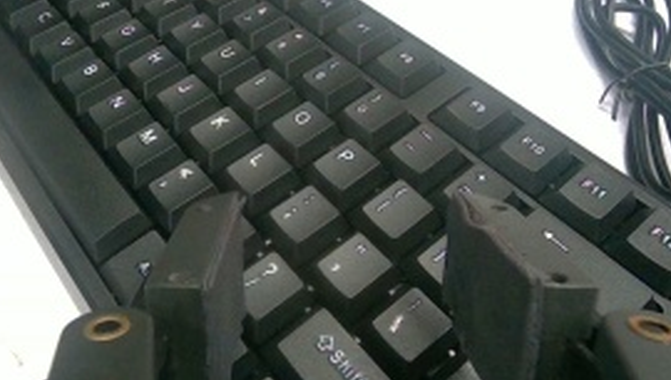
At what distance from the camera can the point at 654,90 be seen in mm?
178

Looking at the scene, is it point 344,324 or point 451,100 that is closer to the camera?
point 344,324

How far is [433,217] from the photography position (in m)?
0.137

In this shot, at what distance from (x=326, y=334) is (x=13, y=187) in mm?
116

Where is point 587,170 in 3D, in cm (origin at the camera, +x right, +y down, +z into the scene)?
(6.5, -0.5, 14.4)

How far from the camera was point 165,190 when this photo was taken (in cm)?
14.1

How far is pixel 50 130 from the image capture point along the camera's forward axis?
0.513ft

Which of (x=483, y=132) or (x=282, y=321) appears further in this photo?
(x=483, y=132)

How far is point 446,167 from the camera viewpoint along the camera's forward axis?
0.147 metres

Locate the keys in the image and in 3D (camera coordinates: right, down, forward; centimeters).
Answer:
[182, 45], at (-5.0, -4.7, 17.5)

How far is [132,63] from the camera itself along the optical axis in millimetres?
170

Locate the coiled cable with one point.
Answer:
(669, 117)

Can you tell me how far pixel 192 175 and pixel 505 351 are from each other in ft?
0.311

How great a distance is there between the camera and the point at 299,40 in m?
0.174

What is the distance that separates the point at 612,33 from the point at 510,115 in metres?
0.076

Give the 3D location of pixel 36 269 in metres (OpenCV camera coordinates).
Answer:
(-0.086, 0.023, 0.148)

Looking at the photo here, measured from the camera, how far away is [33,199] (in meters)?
0.146

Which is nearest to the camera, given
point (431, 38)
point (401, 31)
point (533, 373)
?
point (533, 373)

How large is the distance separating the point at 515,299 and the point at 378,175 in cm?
7.4
